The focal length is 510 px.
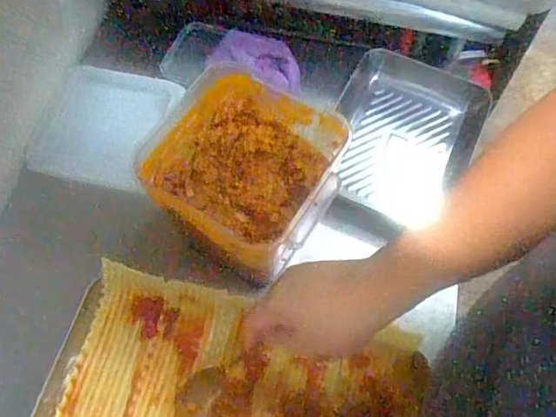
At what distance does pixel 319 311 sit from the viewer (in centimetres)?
42.9

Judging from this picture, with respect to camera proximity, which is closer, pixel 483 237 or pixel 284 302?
pixel 483 237

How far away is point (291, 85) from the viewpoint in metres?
0.728

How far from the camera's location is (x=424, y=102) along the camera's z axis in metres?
0.729

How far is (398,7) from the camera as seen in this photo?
0.657 meters

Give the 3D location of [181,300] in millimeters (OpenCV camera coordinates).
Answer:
(-112, 108, 593)

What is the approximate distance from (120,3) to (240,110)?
1.038 feet

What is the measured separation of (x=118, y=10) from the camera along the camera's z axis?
0.736 metres

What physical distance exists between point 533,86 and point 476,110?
1.031 meters

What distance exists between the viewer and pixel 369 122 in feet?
2.354

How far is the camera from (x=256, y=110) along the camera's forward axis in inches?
21.97

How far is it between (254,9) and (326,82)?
143 millimetres

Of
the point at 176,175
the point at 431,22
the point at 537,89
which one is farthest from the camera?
the point at 537,89

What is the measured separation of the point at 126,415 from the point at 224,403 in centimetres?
11.0

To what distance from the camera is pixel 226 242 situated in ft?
1.845

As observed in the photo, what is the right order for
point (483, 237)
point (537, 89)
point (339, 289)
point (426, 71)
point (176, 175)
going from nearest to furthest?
1. point (483, 237)
2. point (339, 289)
3. point (176, 175)
4. point (426, 71)
5. point (537, 89)

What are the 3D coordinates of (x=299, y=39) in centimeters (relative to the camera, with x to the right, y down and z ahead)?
(3.1, -23.6, 71.1)

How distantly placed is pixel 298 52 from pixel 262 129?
211 mm

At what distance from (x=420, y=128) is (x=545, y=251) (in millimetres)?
377

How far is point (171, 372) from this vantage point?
571mm

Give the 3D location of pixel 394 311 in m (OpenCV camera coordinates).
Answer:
(0.094, 0.083, 0.411)

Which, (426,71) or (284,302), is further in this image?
(426,71)

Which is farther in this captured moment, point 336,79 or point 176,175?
point 336,79
